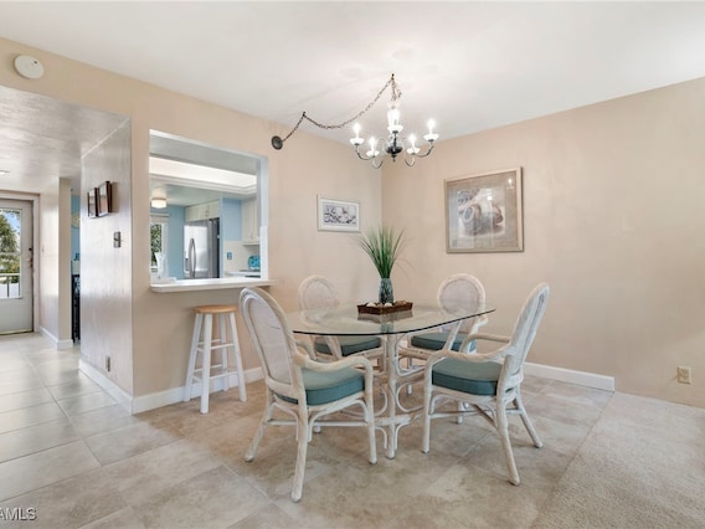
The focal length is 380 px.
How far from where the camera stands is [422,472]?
1994 millimetres

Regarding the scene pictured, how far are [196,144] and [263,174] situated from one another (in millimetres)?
639

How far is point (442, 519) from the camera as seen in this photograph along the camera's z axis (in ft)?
5.32

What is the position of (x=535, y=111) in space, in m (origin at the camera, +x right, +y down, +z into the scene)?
(1.64, -1.37, 3.41)

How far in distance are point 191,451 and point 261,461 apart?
1.47 ft

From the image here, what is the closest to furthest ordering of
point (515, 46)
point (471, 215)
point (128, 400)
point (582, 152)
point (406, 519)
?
point (406, 519)
point (515, 46)
point (128, 400)
point (582, 152)
point (471, 215)

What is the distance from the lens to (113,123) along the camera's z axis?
282cm

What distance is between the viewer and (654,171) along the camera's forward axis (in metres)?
3.01

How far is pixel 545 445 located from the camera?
2272 millimetres

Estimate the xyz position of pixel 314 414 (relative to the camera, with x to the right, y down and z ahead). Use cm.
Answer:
(-20, 77, 196)

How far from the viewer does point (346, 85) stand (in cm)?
283

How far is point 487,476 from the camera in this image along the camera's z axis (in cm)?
196

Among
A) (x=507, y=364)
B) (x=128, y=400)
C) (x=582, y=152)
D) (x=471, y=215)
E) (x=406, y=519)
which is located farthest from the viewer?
(x=471, y=215)

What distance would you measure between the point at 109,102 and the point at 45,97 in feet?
1.18

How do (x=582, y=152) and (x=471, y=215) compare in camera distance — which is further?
(x=471, y=215)

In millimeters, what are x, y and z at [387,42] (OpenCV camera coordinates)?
(213, -1338, 2290)

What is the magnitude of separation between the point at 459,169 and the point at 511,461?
2991 mm

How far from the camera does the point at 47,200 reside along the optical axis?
5.43 metres

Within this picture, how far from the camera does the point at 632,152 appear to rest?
3099 millimetres

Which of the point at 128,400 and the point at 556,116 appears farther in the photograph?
the point at 556,116

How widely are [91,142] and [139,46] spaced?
1.39 meters

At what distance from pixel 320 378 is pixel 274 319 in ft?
1.51

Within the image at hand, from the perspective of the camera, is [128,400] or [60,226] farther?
[60,226]
